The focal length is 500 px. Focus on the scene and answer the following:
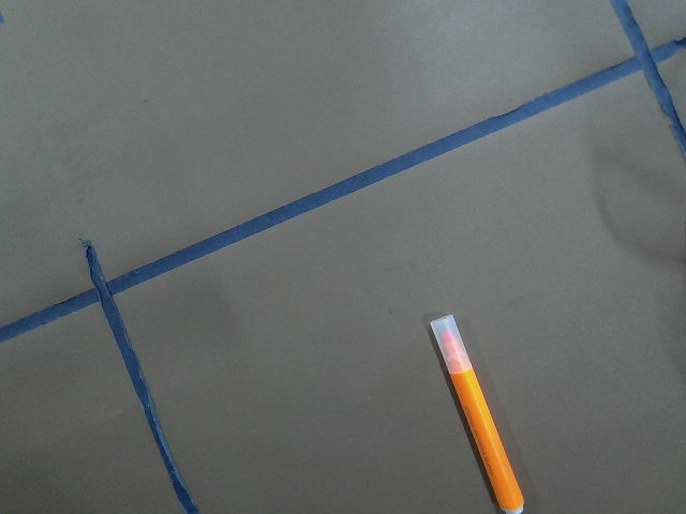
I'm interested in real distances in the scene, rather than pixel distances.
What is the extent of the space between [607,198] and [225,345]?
0.28 m

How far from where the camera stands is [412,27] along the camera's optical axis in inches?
13.47

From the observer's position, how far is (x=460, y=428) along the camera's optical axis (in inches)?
13.02

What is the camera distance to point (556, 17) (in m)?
0.34

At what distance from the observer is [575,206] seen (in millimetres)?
333

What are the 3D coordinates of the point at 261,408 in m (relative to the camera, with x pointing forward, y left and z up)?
(0.337, 0.056, -0.100)

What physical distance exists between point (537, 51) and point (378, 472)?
30.3 centimetres

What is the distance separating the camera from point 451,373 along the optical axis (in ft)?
1.07

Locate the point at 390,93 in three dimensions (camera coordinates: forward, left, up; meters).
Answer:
(0.341, -0.032, 0.114)

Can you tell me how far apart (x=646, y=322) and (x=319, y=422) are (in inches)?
8.93

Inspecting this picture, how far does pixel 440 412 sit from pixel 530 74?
0.775 feet

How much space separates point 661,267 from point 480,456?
17.4 cm

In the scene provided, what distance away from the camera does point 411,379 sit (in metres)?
0.33

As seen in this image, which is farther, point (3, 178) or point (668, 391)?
point (3, 178)

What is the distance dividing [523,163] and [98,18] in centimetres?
31.3

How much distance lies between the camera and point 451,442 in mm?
331

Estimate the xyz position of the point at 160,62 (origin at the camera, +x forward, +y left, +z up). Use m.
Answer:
(0.347, 0.128, 0.138)

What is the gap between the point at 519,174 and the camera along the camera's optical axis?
33.6 cm

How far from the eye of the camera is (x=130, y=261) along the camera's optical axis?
343 mm
